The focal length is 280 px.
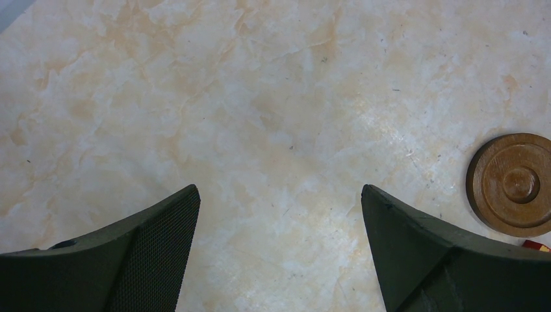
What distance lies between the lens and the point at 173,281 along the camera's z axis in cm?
11.2

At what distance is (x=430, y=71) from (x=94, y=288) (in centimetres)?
33.7

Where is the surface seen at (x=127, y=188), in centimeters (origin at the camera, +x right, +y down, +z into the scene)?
(-16.1, 3.5, 29.4)

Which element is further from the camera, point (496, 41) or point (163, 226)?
point (496, 41)

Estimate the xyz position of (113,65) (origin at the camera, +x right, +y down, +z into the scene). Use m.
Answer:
(-0.178, -0.096, 0.296)

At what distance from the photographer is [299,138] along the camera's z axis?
29.8 centimetres

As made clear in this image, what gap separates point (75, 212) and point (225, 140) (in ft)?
0.574

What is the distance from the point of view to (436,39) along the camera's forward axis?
0.303 meters

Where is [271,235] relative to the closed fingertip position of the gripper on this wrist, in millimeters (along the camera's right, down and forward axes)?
(-9, 65, 147)

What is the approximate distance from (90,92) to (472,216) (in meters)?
0.430

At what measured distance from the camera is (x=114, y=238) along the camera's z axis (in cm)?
7.8

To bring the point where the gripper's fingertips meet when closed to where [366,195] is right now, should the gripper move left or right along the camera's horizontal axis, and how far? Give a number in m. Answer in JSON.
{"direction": "right", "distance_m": 0.044}

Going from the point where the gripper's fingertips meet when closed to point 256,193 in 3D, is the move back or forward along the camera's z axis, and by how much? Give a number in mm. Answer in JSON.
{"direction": "forward", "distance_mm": 147}

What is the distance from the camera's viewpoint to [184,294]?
29.3 cm

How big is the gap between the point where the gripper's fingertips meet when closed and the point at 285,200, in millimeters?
150

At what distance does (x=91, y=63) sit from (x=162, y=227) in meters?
0.280

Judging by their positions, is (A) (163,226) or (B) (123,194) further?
(B) (123,194)

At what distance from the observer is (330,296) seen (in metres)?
0.296

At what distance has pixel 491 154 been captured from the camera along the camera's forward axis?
11.49 inches

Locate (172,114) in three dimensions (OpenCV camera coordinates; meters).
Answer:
(-0.114, -0.044, 0.296)

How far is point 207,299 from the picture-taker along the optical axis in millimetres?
293

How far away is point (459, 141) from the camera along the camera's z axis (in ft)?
0.988

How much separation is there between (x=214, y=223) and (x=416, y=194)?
0.217 meters

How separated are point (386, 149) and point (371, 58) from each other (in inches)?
3.91
